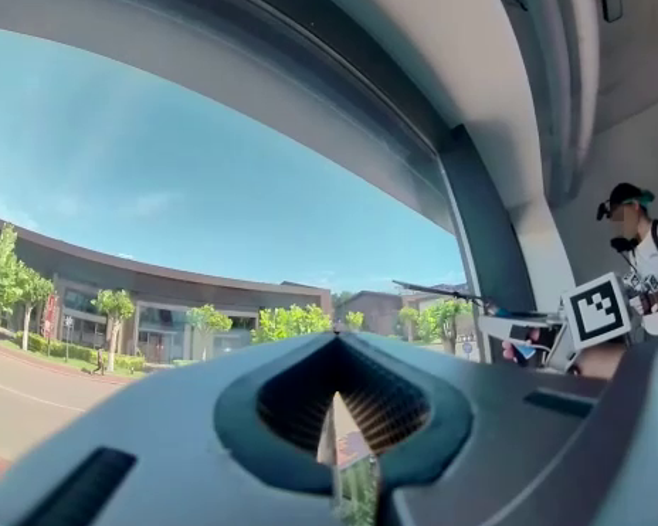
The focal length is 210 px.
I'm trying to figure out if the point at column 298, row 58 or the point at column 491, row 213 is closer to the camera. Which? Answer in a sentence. Depth-wise, of the point at column 298, row 58 and the point at column 491, row 213, the nearer is the point at column 298, row 58.
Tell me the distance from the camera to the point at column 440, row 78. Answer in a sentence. The distance between the lens and the point at column 440, row 78 is 39.1 cm.
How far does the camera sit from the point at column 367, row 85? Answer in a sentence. In camera coordinates, the point at column 367, row 85 has a depth of 39.2 cm.
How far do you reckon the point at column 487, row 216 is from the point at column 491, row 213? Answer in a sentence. A string stretched from the point at column 487, row 216 to the point at column 491, row 213 would measure 1.5 cm.
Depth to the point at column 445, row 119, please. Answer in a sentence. The depth of the point at column 445, row 119 is 52.6 cm.
